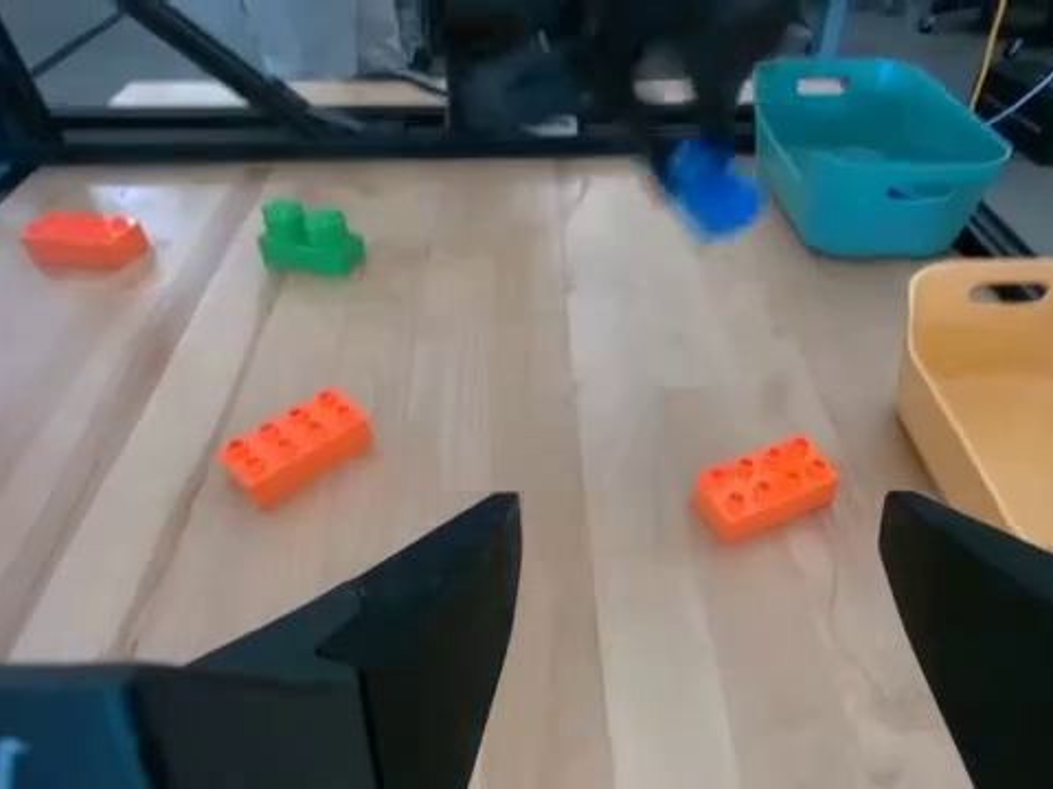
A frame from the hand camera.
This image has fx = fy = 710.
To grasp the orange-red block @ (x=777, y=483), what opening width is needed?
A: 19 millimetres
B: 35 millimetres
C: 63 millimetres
B
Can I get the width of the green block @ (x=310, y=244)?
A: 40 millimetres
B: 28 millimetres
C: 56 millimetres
A
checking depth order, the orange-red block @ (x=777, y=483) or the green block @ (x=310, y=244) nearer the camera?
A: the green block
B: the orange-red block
B
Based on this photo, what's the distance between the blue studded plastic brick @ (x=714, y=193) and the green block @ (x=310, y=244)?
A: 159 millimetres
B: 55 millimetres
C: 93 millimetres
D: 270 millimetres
D
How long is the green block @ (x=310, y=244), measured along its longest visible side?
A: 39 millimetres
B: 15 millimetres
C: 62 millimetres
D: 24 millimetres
C
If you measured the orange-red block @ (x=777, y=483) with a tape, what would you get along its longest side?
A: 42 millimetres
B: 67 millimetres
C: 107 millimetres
B
